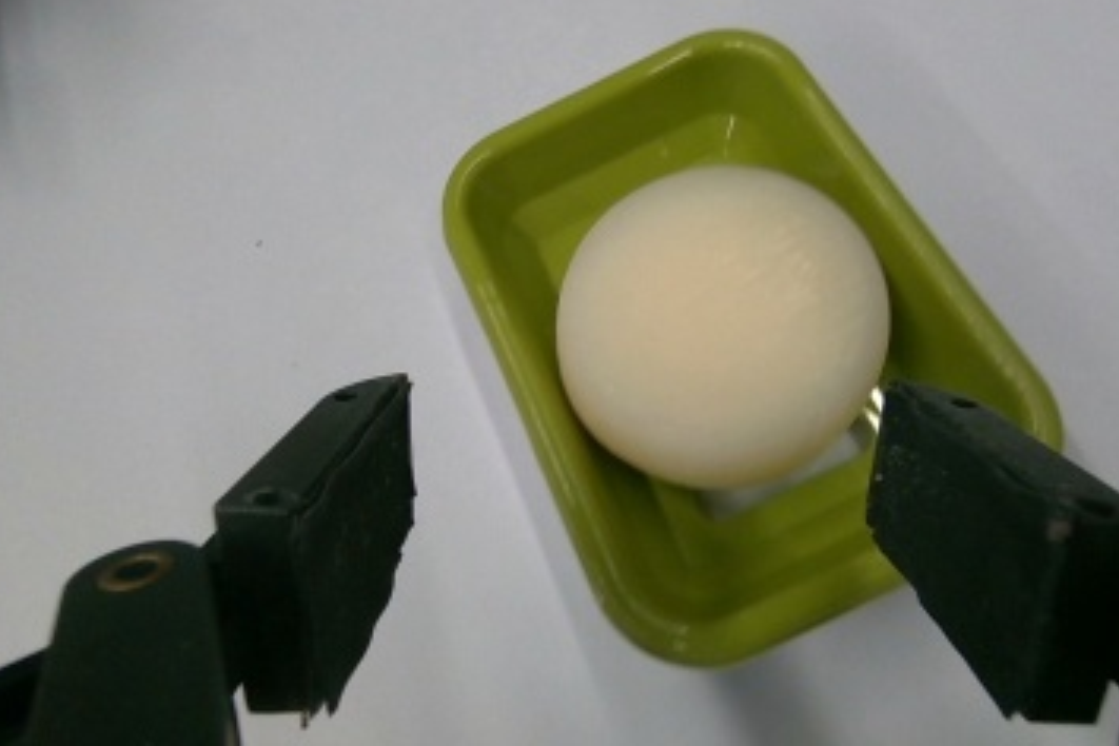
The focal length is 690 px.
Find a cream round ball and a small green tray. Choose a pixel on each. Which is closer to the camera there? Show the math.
Cream round ball: pixel (722, 346), depth ~ 13.0 cm
Small green tray: pixel (545, 162), depth ~ 17.3 cm
Comparison: 13.0 < 17.3
Closer to the camera: cream round ball
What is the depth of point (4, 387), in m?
0.216
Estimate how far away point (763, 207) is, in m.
0.138
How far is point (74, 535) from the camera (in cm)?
19.4
